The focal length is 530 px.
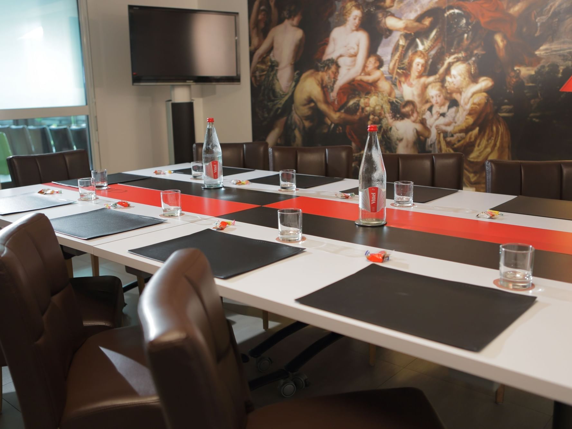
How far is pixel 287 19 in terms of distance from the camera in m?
4.95

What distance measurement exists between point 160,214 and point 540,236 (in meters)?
1.32

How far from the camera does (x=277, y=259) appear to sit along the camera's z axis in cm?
141

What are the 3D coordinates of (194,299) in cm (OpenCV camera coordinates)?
(-16, 15, 91)

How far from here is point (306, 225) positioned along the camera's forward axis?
5.86 feet

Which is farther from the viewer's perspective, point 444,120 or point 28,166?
point 444,120

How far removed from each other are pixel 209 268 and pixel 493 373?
1.83 ft

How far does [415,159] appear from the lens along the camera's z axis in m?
2.80

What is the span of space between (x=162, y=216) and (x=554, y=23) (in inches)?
120

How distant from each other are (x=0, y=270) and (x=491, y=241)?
4.21 feet

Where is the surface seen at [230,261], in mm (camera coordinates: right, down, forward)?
(-148, 125, 1411)

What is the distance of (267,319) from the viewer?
2.67m

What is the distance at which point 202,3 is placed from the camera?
5828mm

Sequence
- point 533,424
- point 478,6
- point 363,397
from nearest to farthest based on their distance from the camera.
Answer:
1. point 363,397
2. point 533,424
3. point 478,6

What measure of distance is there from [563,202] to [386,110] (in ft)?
8.27

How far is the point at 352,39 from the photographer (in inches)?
178

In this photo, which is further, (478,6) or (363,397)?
(478,6)

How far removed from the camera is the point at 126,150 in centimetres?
542

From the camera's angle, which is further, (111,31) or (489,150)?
(111,31)

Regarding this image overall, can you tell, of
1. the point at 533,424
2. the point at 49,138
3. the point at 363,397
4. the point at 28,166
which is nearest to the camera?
the point at 363,397

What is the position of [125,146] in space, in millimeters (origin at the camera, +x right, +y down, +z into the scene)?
(-1643, -696, 5410)

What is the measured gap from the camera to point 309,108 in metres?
4.94

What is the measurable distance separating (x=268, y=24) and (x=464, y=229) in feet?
13.0
